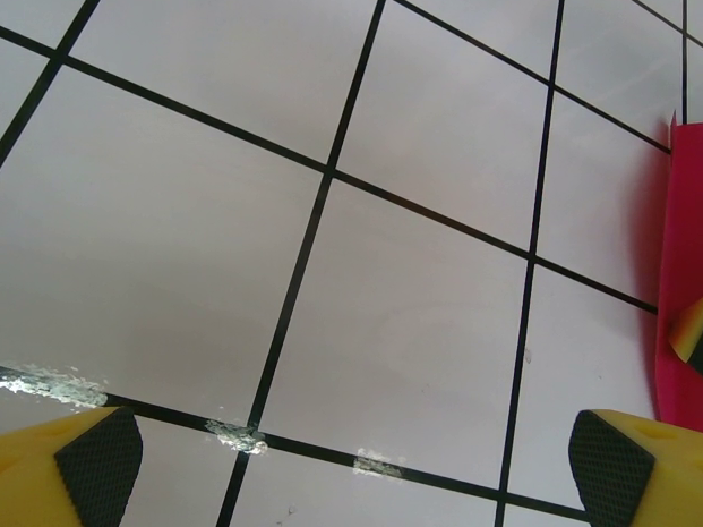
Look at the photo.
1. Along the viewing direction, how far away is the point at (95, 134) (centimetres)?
14.7
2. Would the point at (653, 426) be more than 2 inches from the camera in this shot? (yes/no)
yes
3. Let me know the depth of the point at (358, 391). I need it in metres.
0.158
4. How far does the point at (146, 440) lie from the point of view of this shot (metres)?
0.131
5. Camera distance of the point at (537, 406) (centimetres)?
18.4
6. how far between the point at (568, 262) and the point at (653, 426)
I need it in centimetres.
14.0
